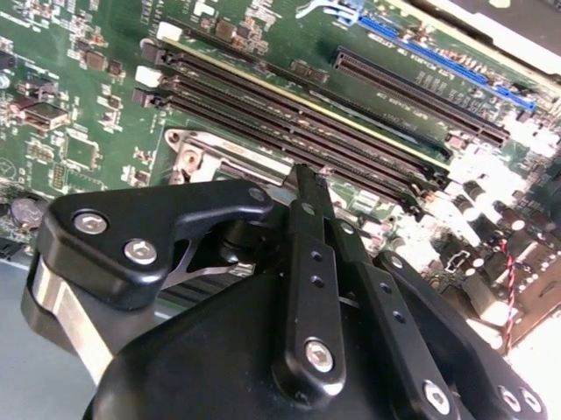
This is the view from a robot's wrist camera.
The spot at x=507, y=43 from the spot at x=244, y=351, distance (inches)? Straight line: 3.9 in.
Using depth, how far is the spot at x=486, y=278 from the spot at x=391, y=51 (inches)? Looks like 5.5 in.
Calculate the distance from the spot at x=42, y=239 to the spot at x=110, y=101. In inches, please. About 4.8 in, straight-line.
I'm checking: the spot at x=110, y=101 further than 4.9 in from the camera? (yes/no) yes
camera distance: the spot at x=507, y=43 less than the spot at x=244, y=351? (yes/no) no
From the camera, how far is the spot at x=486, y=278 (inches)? I'd estimate 7.9 in.
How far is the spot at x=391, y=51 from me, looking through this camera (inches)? About 6.0 in.
